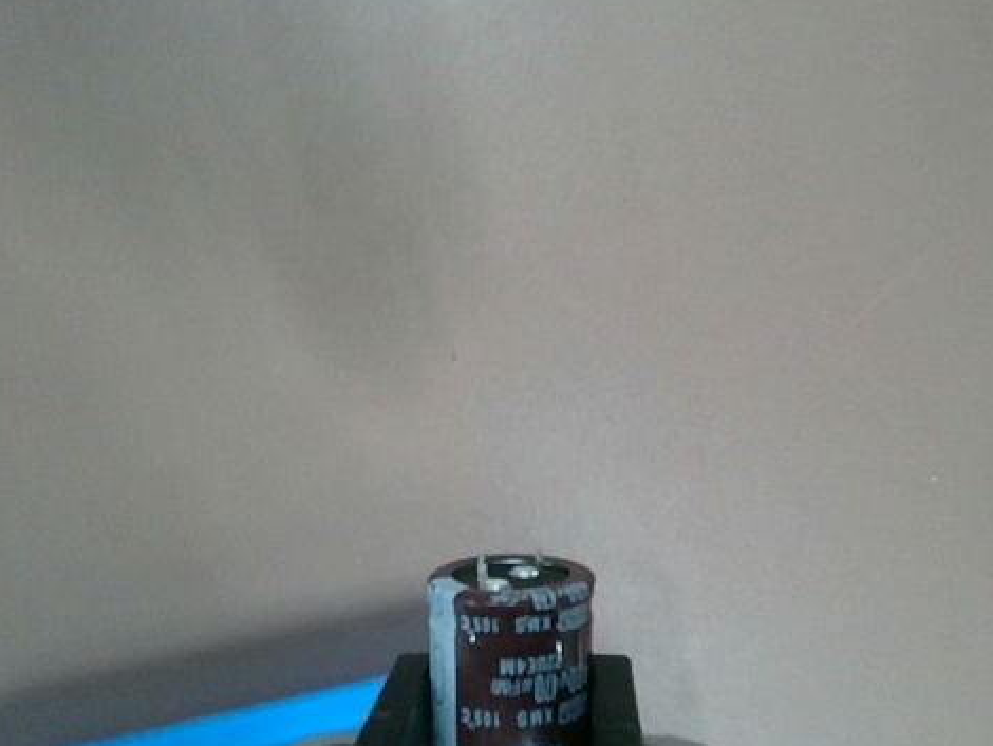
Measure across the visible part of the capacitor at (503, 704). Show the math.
Physical size ≈ 2.7 cm
Edges: (434, 704), (588, 704)
Size in pixels = 588 − 434 = 154 px
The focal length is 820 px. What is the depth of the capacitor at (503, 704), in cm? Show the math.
Depth = focal length × physical size / size in pixels = 820 × 2.7 / 154 = 14.4 cm
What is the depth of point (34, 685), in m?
0.295
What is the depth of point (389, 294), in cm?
28.4
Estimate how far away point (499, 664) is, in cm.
13.4
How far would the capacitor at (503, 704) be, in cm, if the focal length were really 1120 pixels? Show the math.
Depth = focal length × physical size / size in pixels = 1120 × 2.7 / 154 = 19.6 cm
